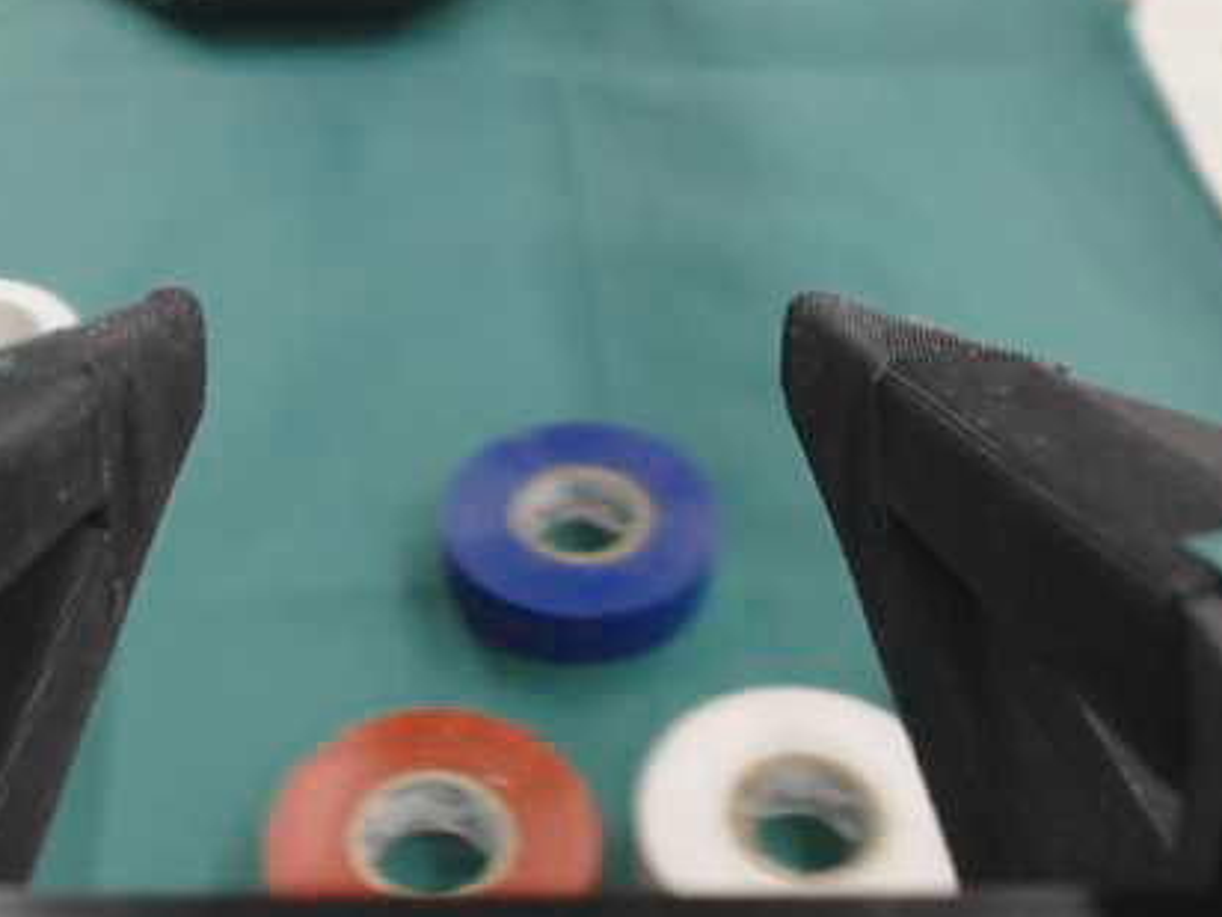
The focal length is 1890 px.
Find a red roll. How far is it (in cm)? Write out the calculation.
Position in the image: (425, 770)
Edge pixels: (277, 804), (591, 804)
Size in the image = 591 - 277 = 314 px
Actual size ~ 7.2 cm
Depth = focal length * actual size / size in the image = 1890 * 7.2 / 314 = 43.3 cm
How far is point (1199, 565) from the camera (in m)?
0.096
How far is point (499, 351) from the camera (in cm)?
59.6
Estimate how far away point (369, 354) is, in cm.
59.4
